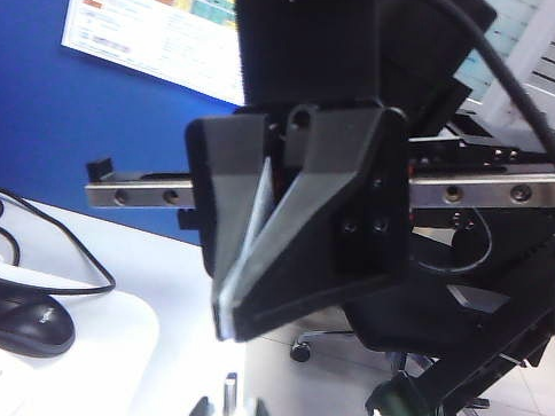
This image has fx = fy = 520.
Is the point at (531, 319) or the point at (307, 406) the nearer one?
point at (531, 319)
